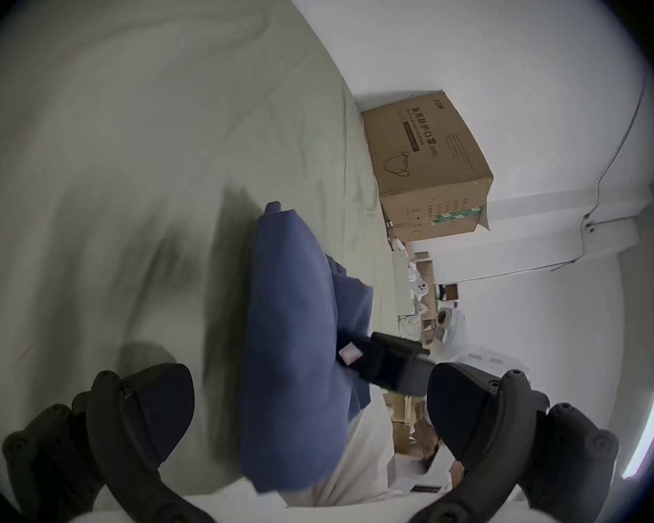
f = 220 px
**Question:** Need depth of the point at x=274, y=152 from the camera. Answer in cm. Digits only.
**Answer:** 19.9

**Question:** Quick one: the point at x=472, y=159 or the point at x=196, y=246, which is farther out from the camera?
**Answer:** point at x=472, y=159

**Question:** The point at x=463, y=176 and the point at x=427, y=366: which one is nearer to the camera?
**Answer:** point at x=427, y=366

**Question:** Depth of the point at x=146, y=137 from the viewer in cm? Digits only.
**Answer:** 8.1

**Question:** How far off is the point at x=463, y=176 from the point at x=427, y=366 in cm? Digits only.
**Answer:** 83.3

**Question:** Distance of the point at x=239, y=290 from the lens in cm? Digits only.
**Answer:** 13.8

